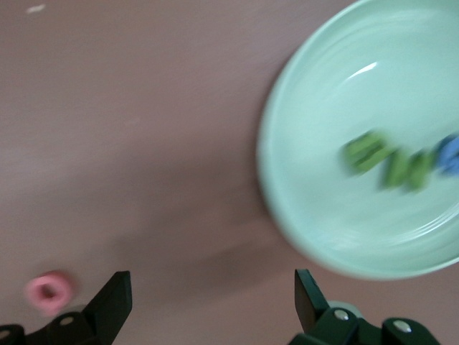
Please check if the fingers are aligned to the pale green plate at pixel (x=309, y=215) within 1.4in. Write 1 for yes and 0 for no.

0

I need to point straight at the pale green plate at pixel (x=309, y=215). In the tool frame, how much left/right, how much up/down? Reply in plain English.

The sideways and vertical offset from the gripper's axis to the pale green plate at pixel (x=309, y=215) is 0.071m right and 0.022m up.

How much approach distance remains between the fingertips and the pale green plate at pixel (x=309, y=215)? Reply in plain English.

To be level with the pale green plate at pixel (x=309, y=215), the gripper must still advance 0.051m.

